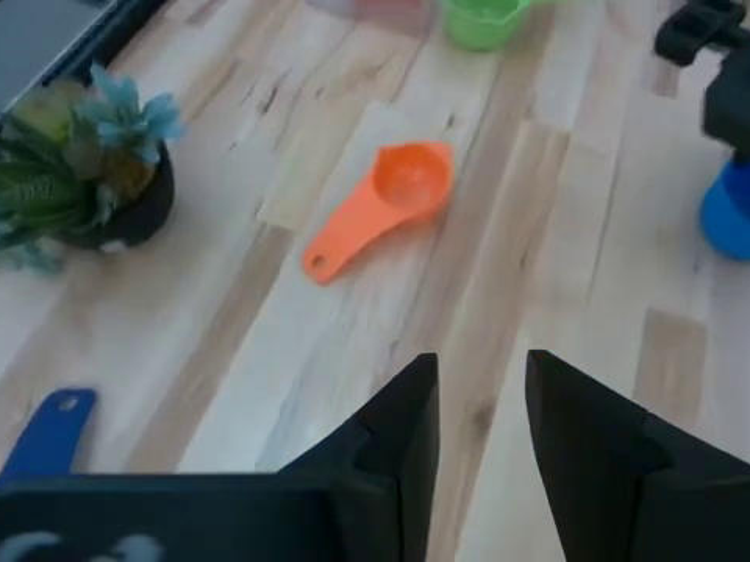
**Suppose you tipped the photo onto its side so its top edge faced right. Which of the small orange plastic cup at (x=400, y=195) or the green cup at (x=489, y=24) would sit nearer the left edge?**
The small orange plastic cup.

**If the spiky green potted plant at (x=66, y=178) were pushed to the left in the image, would it end up nearer the photo's centre?**
No.

**If the spiky green potted plant swapped spots with whatever lies at the centre of the frame, would the spiky green potted plant head left or right?**
Right.

**With a gradient filter shading the upper part of the frame, which of the green cup at (x=489, y=24) or the small orange plastic cup at (x=400, y=195) receives heavier shading?**
The green cup.

